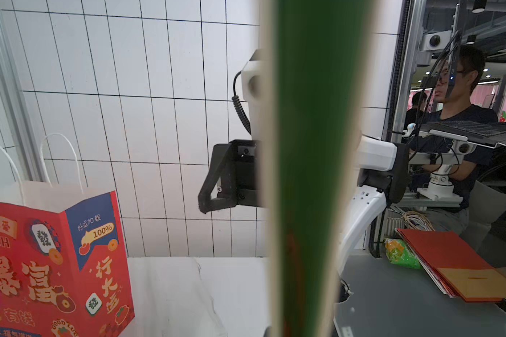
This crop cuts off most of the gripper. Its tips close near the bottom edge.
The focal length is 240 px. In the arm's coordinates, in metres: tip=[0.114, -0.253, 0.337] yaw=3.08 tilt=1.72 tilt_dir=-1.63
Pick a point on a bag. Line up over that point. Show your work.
Bag: pixel (46, 233)
Spot straight below the gripper: (273, 336)
Gap right in the image ≈ -0.331 m
Gap up in the image ≈ 0.251 m
Image right, in the arm's axes = (cos(yaw), sin(yaw)) = (cos(3.08), sin(3.08)) = (-0.998, 0.062)
Image up, in the arm's axes = (-sin(yaw), cos(yaw)) = (-0.062, -0.998)
Move = gap right × image right + gap up × image up = -0.331 × (-0.998, 0.062) + 0.251 × (-0.062, -0.998) = (0.315, -0.271) m
Target = tip + move = (0.114, -0.253) + (0.315, -0.271) = (0.429, -0.524) m
Distance to move = √(0.315² + (-0.271)²) = 0.416 m
Lined up before the move (within 0.02 m)? 0.416 ≥ 0.02, so no
